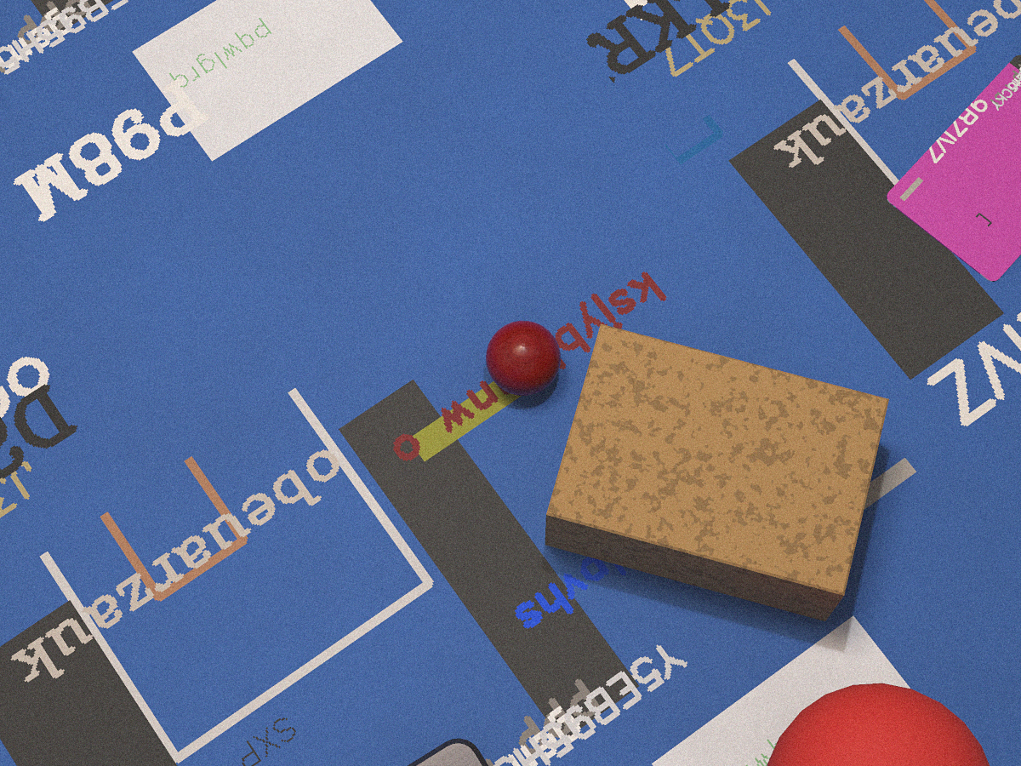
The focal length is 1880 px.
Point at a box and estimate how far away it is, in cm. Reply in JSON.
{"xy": [716, 472], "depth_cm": 65.2}
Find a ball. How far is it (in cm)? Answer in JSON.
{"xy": [523, 357], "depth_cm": 68.4}
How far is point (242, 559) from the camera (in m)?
0.688
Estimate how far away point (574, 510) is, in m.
0.648
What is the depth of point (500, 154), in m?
0.740
